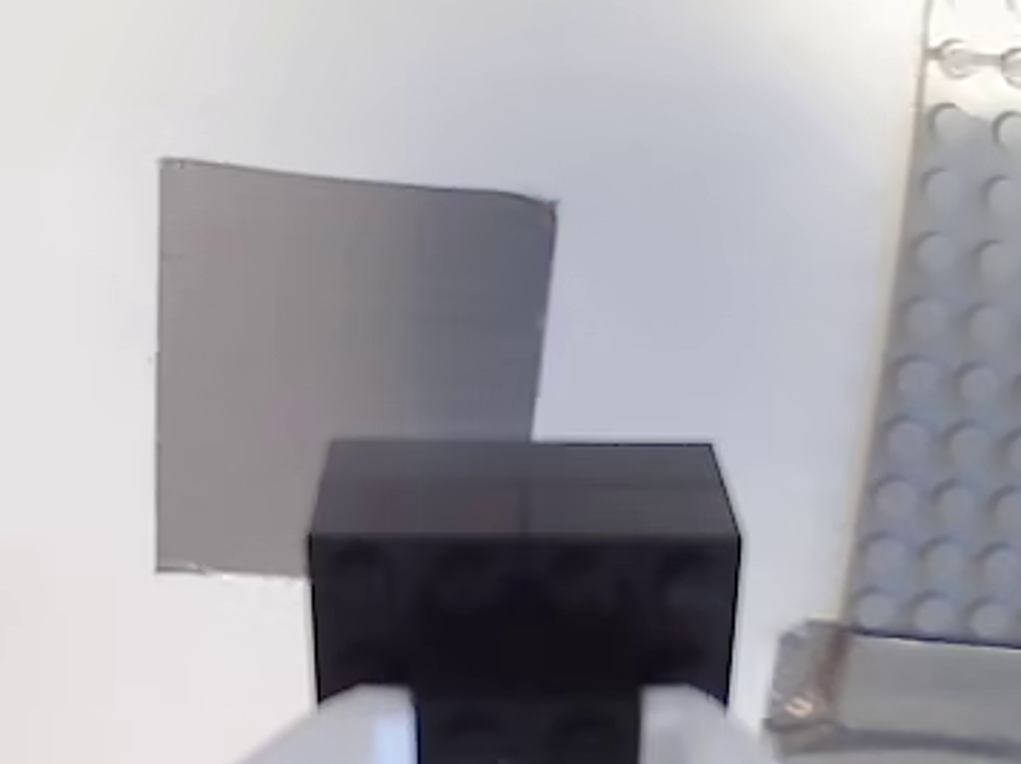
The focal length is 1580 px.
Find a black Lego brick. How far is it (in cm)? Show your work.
Pixel: (524, 582)
Endpoints: (318, 662), (730, 662)
Size in pixels = 730 − 318 = 412 px
Actual size ≈ 3.2 cm
Distance = focal length × actual size ÷ size in pixels = 1580 × 3.2 ÷ 412 = 12.3 cm
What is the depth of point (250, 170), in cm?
19.4
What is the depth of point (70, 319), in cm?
20.5
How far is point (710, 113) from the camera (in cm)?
18.3
